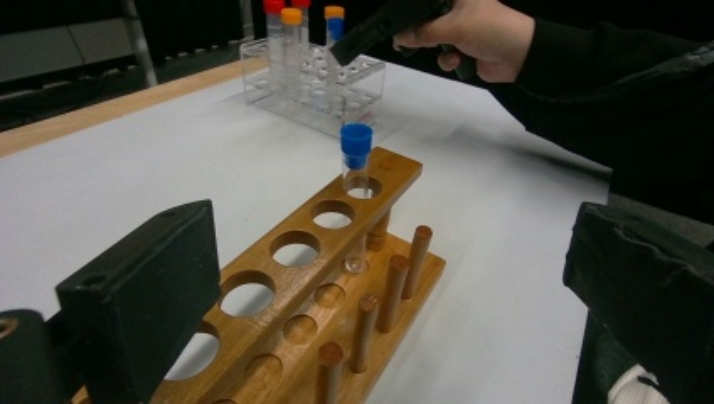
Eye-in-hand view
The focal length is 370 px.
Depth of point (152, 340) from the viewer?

~6.4 cm

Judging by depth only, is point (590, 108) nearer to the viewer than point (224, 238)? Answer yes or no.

No

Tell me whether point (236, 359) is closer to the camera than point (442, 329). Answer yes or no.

Yes

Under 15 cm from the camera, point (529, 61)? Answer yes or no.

No

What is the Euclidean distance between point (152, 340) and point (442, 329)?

~20.4 cm

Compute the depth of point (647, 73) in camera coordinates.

~30.5 cm

